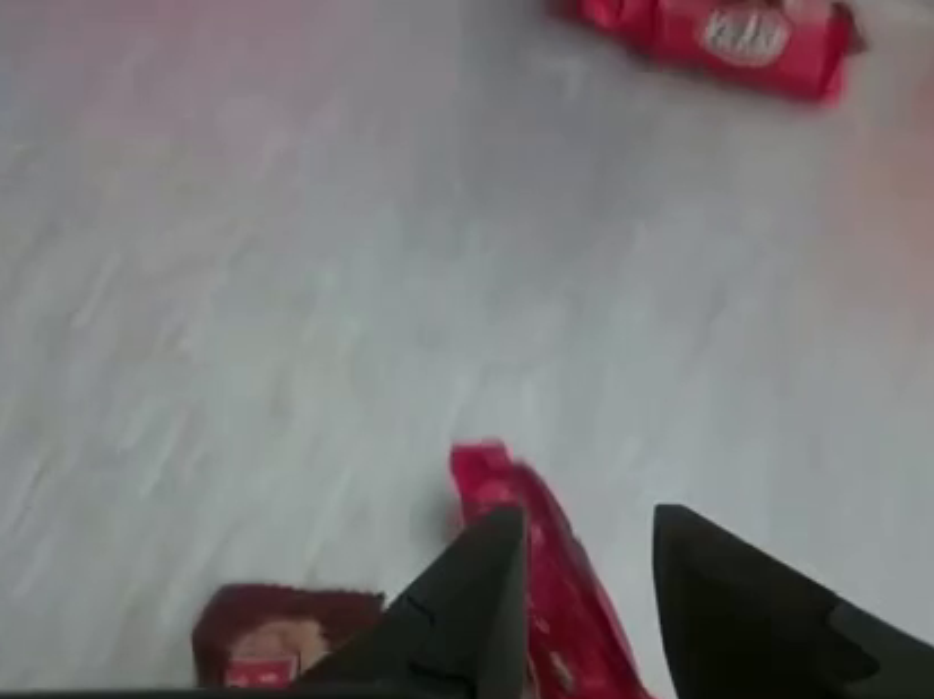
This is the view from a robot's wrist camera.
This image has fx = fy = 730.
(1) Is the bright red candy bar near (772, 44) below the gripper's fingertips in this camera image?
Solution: Nope.
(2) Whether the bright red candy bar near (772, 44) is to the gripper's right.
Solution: Yep.
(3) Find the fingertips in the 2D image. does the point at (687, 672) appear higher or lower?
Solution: Lower.
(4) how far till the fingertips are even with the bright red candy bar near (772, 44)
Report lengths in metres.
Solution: 0.211
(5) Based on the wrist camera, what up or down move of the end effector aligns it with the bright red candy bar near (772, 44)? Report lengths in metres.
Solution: 0.089 up
